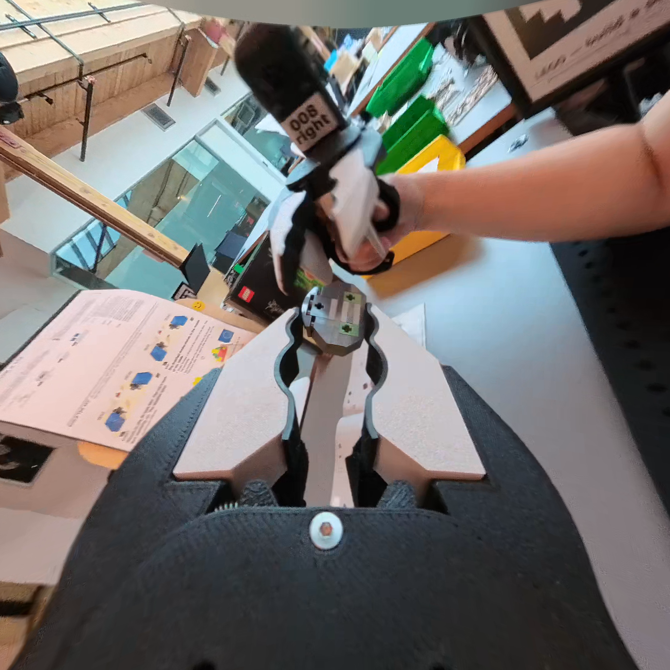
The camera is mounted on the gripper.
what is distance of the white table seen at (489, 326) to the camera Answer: 39.1 cm or so.
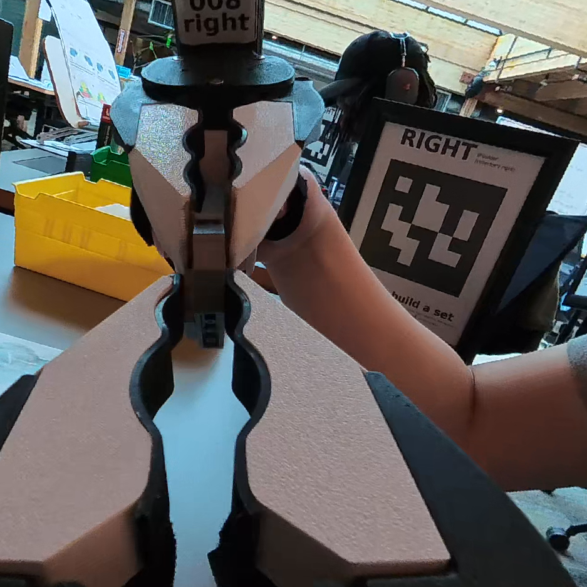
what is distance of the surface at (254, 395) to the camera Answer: 9.9 cm or so.
